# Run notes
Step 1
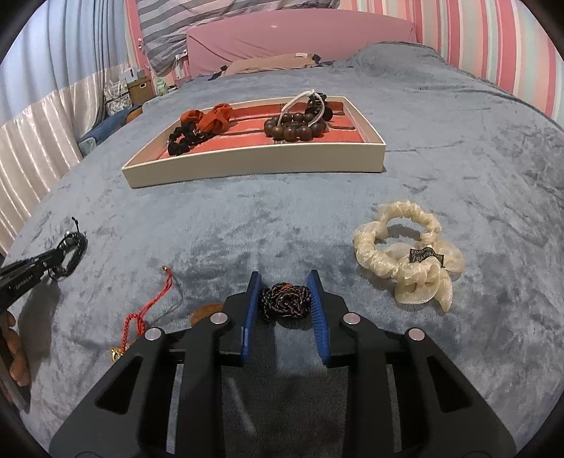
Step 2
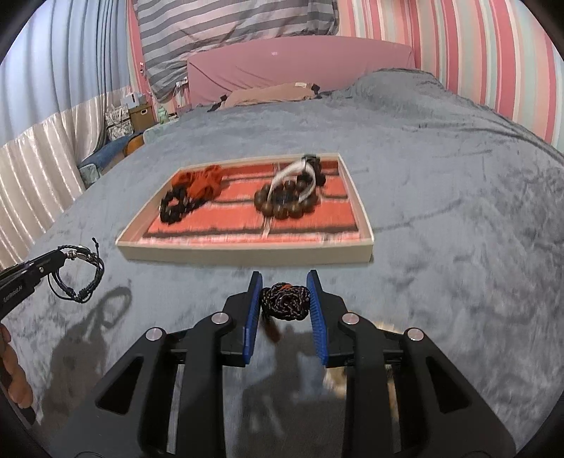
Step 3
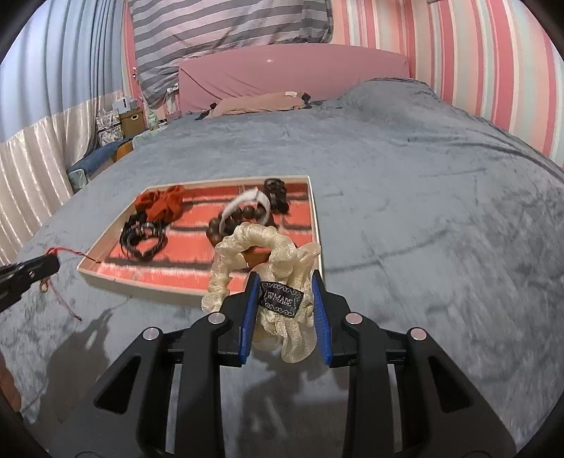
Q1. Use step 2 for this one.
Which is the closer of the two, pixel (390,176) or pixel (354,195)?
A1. Pixel (354,195) is the nearer one.

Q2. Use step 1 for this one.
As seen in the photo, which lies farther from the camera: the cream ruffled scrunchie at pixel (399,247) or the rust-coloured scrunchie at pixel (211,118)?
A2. The rust-coloured scrunchie, by depth.

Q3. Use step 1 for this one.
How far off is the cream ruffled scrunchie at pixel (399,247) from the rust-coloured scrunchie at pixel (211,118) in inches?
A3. Best guess: 13.2 inches.

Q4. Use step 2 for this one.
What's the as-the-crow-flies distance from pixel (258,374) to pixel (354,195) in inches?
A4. Best guess: 9.6 inches.

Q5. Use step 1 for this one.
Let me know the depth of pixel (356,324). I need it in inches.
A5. I'd estimate 2.8 inches.

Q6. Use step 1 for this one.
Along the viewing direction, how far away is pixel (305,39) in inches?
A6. I'd say 49.5 inches.

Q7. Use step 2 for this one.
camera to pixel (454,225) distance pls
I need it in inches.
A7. 9.5 inches or so.

